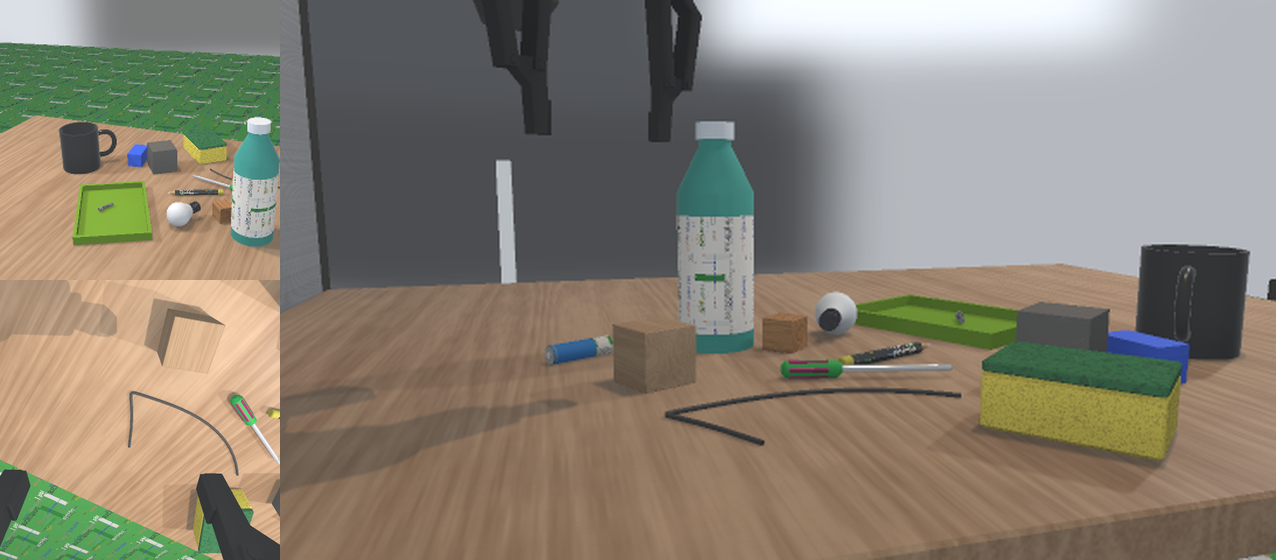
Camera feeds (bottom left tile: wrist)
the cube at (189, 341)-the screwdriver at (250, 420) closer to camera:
the cube
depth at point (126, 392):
25.6cm
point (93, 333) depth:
22.2cm
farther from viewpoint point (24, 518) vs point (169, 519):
point (24, 518)
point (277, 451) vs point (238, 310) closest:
point (238, 310)
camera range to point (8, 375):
23.9cm
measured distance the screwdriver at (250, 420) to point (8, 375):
25.6cm
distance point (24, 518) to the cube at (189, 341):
160.9cm
